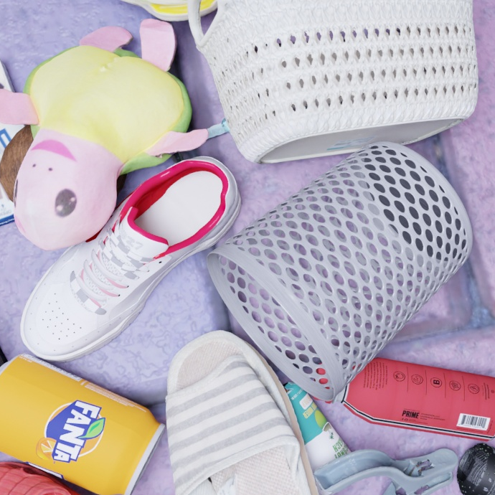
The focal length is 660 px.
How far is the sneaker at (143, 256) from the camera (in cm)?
57.7
